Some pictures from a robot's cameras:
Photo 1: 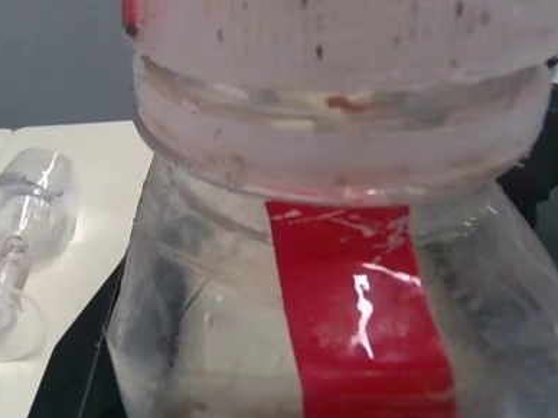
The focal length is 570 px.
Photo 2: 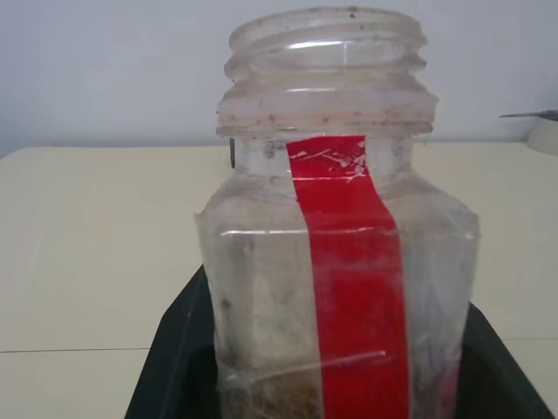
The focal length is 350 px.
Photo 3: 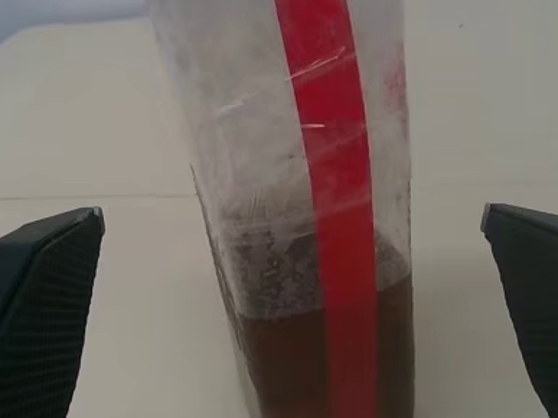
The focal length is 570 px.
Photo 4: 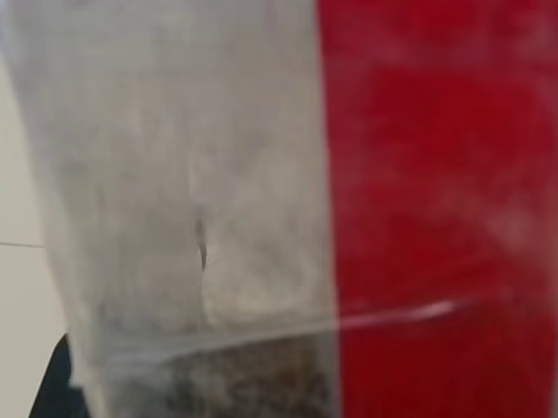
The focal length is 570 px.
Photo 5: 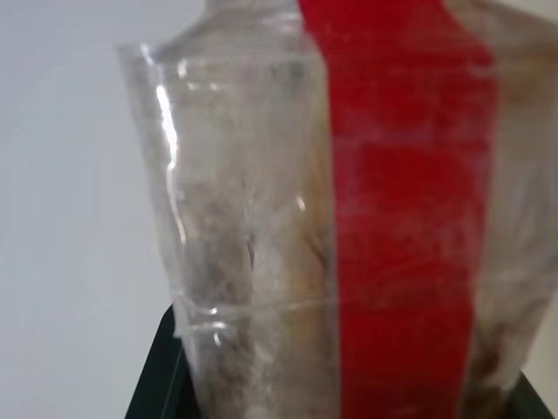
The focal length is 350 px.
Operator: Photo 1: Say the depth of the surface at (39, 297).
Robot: 392 mm.
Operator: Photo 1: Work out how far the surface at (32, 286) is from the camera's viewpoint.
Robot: 401 mm.
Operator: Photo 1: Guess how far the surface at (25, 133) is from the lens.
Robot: 580 mm.
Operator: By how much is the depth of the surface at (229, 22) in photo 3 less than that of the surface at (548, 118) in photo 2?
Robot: 420 mm.
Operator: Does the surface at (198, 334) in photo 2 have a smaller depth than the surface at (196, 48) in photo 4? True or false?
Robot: True.
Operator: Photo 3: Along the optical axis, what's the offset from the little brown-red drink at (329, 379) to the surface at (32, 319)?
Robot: -68 mm.
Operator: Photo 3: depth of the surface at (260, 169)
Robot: 109 mm.
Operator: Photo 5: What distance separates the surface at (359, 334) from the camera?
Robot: 75 mm.
